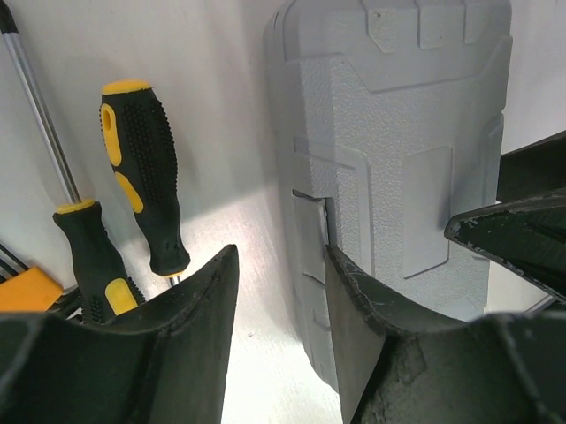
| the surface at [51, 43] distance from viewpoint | 127 millimeters. |
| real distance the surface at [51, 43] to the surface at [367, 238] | 148 millimeters. |
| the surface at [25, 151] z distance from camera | 133 millimeters. |
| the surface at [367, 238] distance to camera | 156 millimeters. |
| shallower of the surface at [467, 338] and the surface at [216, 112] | The surface at [467, 338]. |
